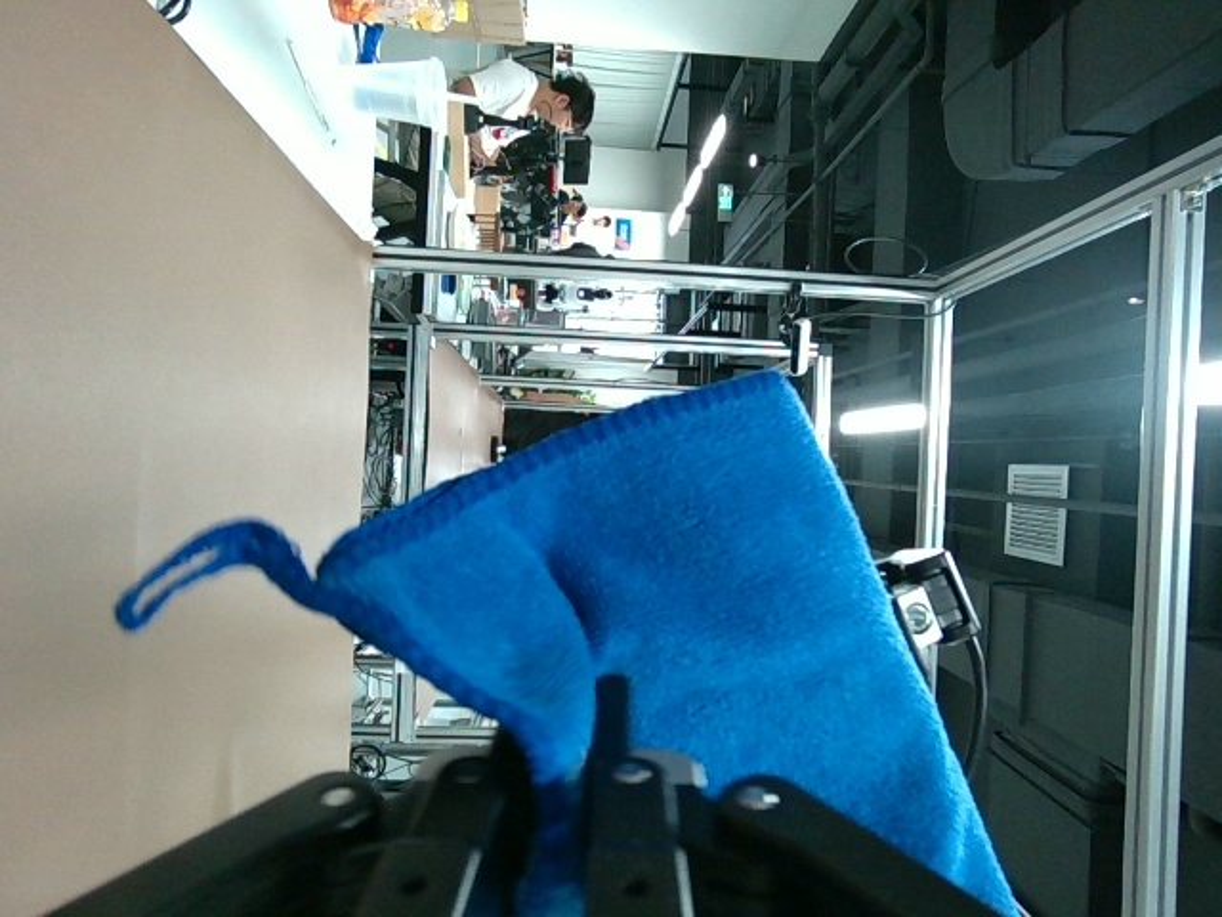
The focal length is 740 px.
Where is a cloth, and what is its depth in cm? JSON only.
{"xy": [673, 545], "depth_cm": 15.4}
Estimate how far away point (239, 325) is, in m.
0.90
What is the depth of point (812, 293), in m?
1.45
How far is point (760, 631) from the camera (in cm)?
15.7
